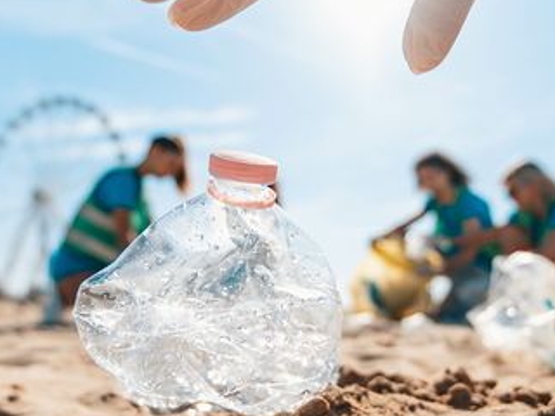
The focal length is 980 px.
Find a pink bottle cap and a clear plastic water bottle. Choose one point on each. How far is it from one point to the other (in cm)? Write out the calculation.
Pink bottle cap: at (243, 167), depth ≈ 41.6 cm
Clear plastic water bottle: at (217, 302), depth ≈ 44.8 cm
Gap in the image plane ≈ 6.1 cm
Depth gap = 44.8 − 41.6 = 3.2 cm
Distance = √(gap in the image plane² + depth gap²) = √(6.1² + 3.2²) = 6.9 cm
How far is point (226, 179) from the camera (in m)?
0.420
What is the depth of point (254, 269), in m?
0.454
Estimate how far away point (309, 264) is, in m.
0.471
